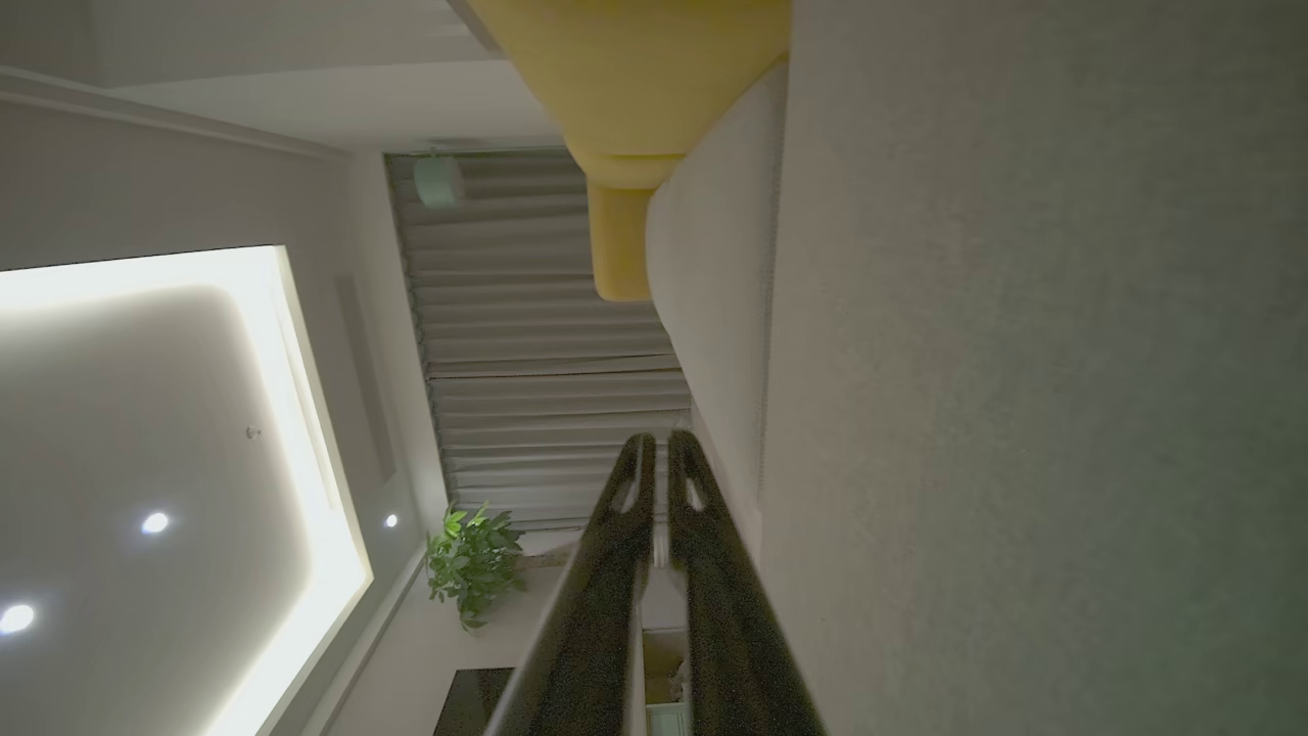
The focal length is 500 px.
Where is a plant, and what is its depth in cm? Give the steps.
Pixel: (470, 557)
Opposite edges: (430, 596), (511, 528)
Apparent size = √((511 − 430)² + (596 − 528)²) = 106 px
Physical size ≈ 74.3 cm
Distance from the camera = focal length × physical size / apparent size = 500 × 74.3 / 106 = 350.5 cm
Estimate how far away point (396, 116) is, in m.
2.279
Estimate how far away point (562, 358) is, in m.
3.961
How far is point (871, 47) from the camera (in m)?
0.212
